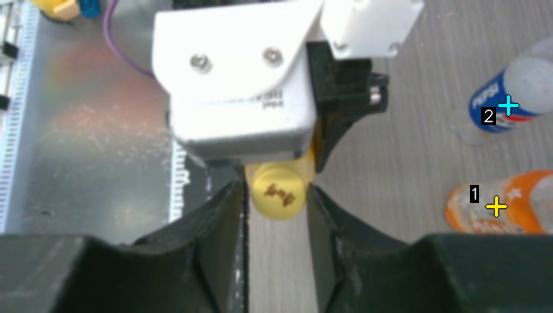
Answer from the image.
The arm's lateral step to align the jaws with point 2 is 24 centimeters to the right.
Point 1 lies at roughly 27 centimeters from the camera.
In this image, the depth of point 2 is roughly 29 centimeters.
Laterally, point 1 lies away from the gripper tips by 22 centimeters to the right.
